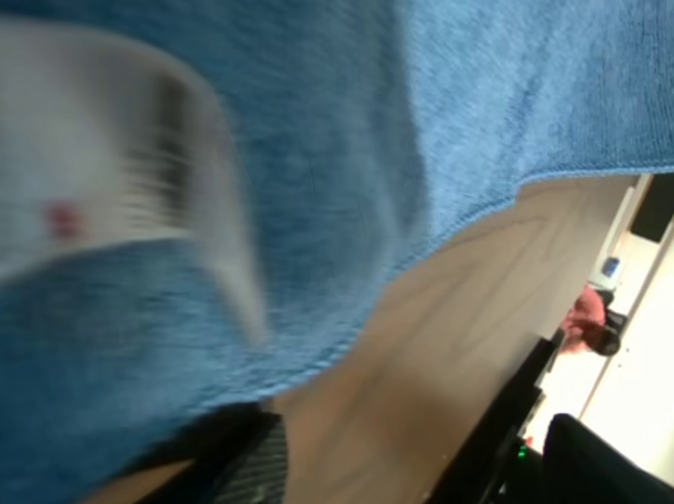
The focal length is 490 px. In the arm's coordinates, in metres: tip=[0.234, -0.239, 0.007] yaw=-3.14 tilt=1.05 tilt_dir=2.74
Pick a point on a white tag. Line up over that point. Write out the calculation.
White tag: at (85, 162)
Going straight down, the gripper lands at: (311, 381)
Gap right in the picture ≈ -0.019 m
Gap up in the picture ≈ 0.066 m
Picture right, in the arm's axes = (cos(yaw), sin(yaw)) = (cos(-3.14), sin(-3.14)) = (-1.000, -0.002)
Picture up, in the arm's axes = (-sin(yaw), cos(yaw)) = (0.002, -1.000)
Move = gap right * picture right + gap up * picture up = -0.019 * (-1.000, -0.002) + 0.066 * (0.002, -1.000) = (0.019, -0.066) m
Goal = tip + move = (0.234, -0.239) + (0.019, -0.066) = (0.253, -0.305) m
Length of the move = sqrt(0.019^2 + (-0.066)^2) = 0.069 m
Already lined up (within 0.02 m)? 0.069 >= 0.02, so no
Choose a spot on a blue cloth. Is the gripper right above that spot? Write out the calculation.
Blue cloth: at (415, 103)
Going straight down, the gripper lands at: (311, 381)
Gap right in the picture ≈ 0.039 m
Gap up in the picture ≈ 0.048 m
Picture right, in the arm's axes = (cos(yaw), sin(yaw)) = (cos(-3.14), sin(-3.14)) = (-1.000, -0.002)
Picture up, in the arm's axes = (-sin(yaw), cos(yaw)) = (0.002, -1.000)
Move = gap right * picture right + gap up * picture up = 0.039 * (-1.000, -0.002) + 0.048 * (0.002, -1.000) = (-0.039, -0.048) m
Goal = tip + move = (0.234, -0.239) + (-0.039, -0.048) = (0.195, -0.287) m
Length of the move = sqrt((-0.039)^2 + (-0.048)^2) = 0.062 m
Lined up (within 0.02 m)? 0.062 >= 0.02, so no
